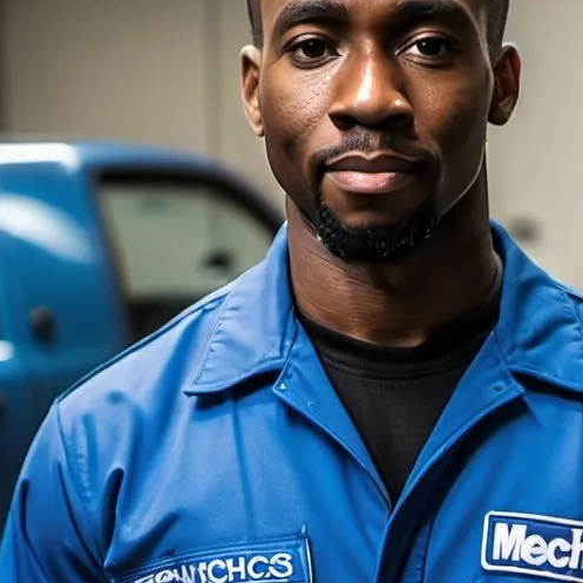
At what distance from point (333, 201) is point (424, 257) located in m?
0.12

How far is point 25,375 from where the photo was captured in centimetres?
542

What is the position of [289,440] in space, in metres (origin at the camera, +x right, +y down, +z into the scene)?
(0.00, 0.14, 1.77)

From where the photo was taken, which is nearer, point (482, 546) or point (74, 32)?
point (482, 546)

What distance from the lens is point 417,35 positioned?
1718 millimetres

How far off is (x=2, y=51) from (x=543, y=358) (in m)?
11.1

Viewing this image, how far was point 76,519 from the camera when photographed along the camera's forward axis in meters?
1.78

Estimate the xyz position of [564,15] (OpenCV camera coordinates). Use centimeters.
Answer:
(154, -155, 1023)

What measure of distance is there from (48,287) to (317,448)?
3855 millimetres

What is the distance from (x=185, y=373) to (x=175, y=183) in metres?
4.21

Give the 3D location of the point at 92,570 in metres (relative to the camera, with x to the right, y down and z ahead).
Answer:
(-0.19, 0.27, 1.79)

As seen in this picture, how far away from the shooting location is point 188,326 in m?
1.92

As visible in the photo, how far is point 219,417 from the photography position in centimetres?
181

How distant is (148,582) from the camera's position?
175cm

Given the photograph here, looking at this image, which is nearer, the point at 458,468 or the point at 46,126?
the point at 458,468

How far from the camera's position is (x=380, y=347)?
183cm

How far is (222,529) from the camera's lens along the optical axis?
1752 millimetres

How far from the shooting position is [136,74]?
11.9 metres

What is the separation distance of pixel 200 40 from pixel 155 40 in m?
0.35

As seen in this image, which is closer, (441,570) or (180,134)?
(441,570)

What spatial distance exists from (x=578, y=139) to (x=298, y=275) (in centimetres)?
847
